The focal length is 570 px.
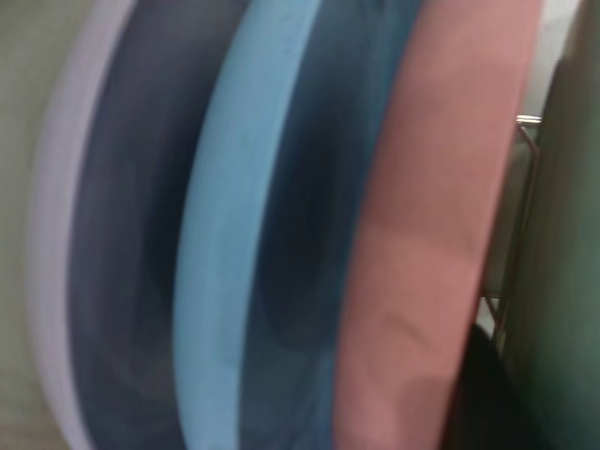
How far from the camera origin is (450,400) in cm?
8.7

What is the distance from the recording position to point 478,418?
0.277 feet

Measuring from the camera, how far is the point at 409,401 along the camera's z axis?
8.8 centimetres

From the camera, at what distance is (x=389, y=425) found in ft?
0.290

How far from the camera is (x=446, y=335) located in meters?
0.086

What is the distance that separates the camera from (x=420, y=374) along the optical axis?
0.286 feet

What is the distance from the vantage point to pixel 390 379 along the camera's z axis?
0.292 feet
